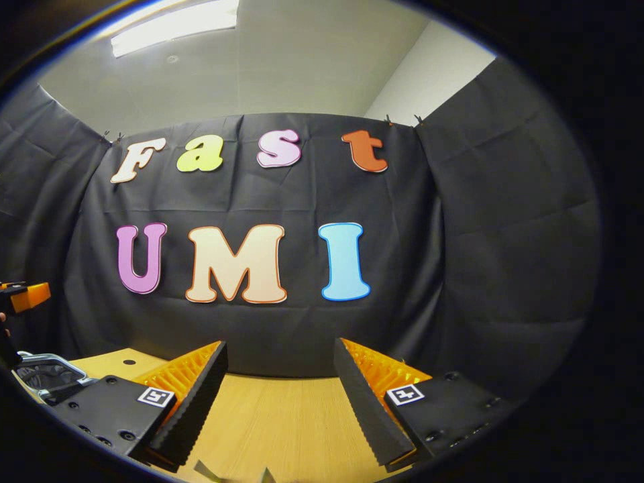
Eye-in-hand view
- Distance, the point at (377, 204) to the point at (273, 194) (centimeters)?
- 41.3cm.
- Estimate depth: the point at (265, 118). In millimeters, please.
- 885mm.
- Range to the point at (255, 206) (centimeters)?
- 75.2cm.
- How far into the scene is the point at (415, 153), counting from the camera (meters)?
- 0.953m.
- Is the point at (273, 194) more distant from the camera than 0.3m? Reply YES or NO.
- YES.
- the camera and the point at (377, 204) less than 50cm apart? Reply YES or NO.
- NO.
